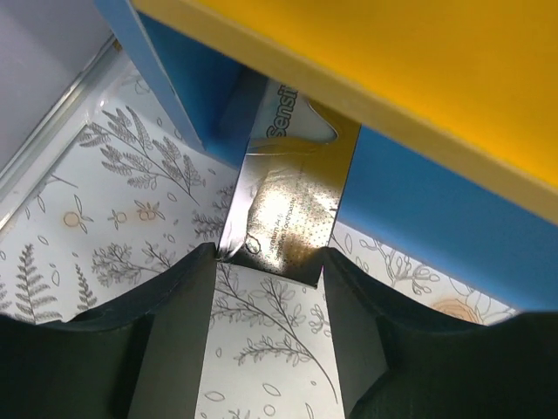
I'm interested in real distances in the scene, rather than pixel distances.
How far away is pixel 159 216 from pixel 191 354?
0.362 ft

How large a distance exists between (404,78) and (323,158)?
0.08 m

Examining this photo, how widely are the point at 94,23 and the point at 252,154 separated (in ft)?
0.45

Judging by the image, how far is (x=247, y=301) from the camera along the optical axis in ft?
0.64

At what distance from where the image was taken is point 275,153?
14.0cm

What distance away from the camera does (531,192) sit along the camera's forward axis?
0.213 ft

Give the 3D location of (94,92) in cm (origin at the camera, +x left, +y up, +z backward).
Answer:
(10.7, 7.3, -20.4)

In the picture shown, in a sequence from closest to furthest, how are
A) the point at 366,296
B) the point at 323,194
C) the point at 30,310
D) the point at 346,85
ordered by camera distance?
the point at 346,85 → the point at 366,296 → the point at 323,194 → the point at 30,310

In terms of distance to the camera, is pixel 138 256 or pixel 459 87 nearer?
pixel 459 87

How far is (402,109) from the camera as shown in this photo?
60mm

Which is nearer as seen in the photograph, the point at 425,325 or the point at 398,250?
the point at 425,325

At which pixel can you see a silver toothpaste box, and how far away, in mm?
(288, 196), 139 mm

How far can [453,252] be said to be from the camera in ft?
0.65

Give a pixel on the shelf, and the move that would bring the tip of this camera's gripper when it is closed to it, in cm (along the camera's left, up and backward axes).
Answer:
(418, 78), offset (-2.8, 4.2, 8.9)

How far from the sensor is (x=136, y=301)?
0.09 meters

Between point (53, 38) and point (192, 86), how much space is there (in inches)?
4.43

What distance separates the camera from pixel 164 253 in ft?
0.64

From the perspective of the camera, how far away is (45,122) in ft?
0.67

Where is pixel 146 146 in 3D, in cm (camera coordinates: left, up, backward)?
(7.3, 3.9, -19.8)
